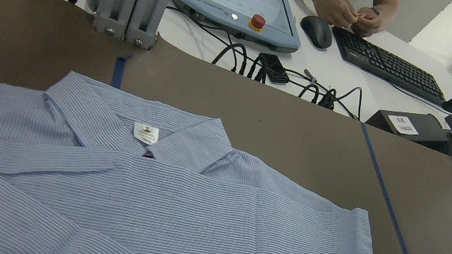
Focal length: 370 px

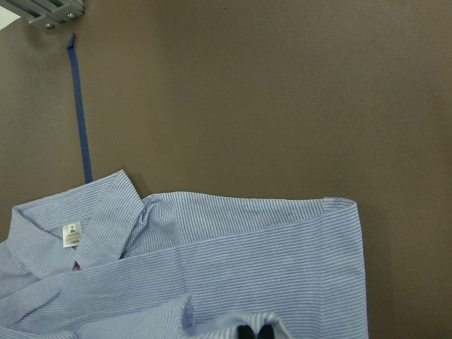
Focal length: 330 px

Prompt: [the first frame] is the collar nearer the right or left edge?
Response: Left

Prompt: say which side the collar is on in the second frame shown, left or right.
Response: Left

